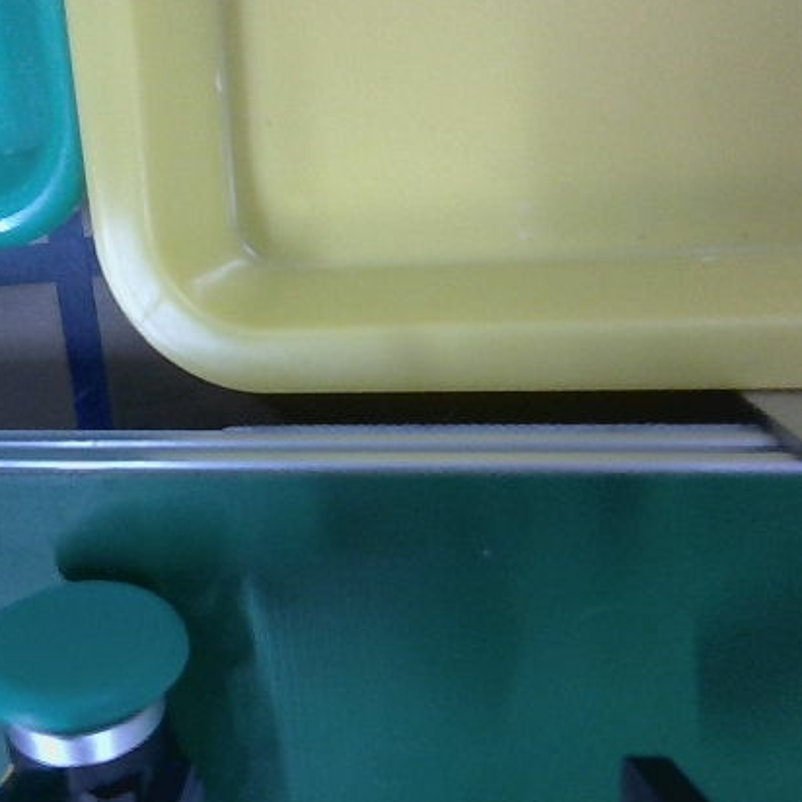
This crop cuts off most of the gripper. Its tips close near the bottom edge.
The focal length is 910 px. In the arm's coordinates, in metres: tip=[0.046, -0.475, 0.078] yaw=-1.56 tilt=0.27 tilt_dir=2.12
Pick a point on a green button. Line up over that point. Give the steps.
Green button: at (76, 656)
Spot straight below the gripper: (349, 745)
Offset right in the picture ≈ -0.047 m
Offset up in the picture ≈ 0.022 m
Picture right, in the arm's axes = (cos(yaw), sin(yaw)) = (cos(-1.56), sin(-1.56)) = (0.011, -1.000)
Picture up, in the arm's axes = (-sin(yaw), cos(yaw)) = (1.000, 0.011)
Move = offset right × picture right + offset up × picture up = -0.047 × (0.011, -1.000) + 0.022 × (1.000, 0.011) = (0.021, 0.047) m
Target = tip + move = (0.046, -0.475) + (0.021, 0.047) = (0.067, -0.428) m
Distance to move = √(0.021² + 0.047²) = 0.051 m
Already lined up (within 0.02 m)? 0.051 ≥ 0.02, so no
